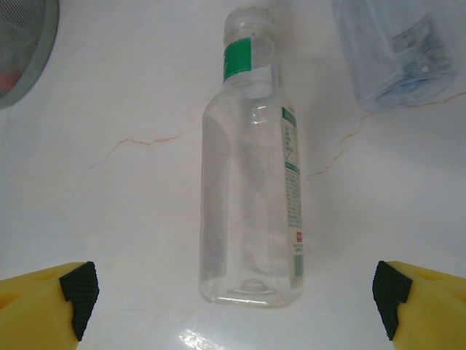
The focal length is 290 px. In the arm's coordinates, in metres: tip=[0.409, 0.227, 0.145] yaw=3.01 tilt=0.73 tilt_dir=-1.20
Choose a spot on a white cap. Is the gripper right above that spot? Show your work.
White cap: at (245, 16)
Spot straight below the gripper: (288, 253)
Offset right in the image: about -0.028 m
Offset up in the image: about 0.166 m
Image right, in the arm's axes = (cos(yaw), sin(yaw)) = (cos(3.01), sin(3.01)) = (-0.991, 0.131)
Image up, in the arm's axes = (-sin(yaw), cos(yaw)) = (-0.131, -0.991)
Move = offset right * image right + offset up * image up = -0.028 * (-0.991, 0.131) + 0.166 * (-0.131, -0.991) = (0.006, -0.168) m
New position = tip + move = (0.409, 0.227) + (0.006, -0.168) = (0.415, 0.059) m
Distance to move = sqrt(0.006^2 + (-0.168)^2) = 0.168 m
Lined up (within 0.02 m)? 0.168 >= 0.02, so no
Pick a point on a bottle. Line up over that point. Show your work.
Bottle: at (251, 232)
Spot straight below the gripper: (288, 253)
Offset right in the image: about -0.019 m
Offset up in the image: about 0.012 m
Image right, in the arm's axes = (cos(yaw), sin(yaw)) = (cos(3.01), sin(3.01)) = (-0.991, 0.131)
Image up, in the arm's axes = (-sin(yaw), cos(yaw)) = (-0.131, -0.991)
Move = offset right * image right + offset up * image up = -0.019 * (-0.991, 0.131) + 0.012 * (-0.131, -0.991) = (0.017, -0.014) m
New position = tip + move = (0.409, 0.227) + (0.017, -0.014) = (0.426, 0.213) m
Distance to move = sqrt(0.017^2 + (-0.014)^2) = 0.022 m
Already lined up (within 0.02 m)? 0.022 >= 0.02, so no
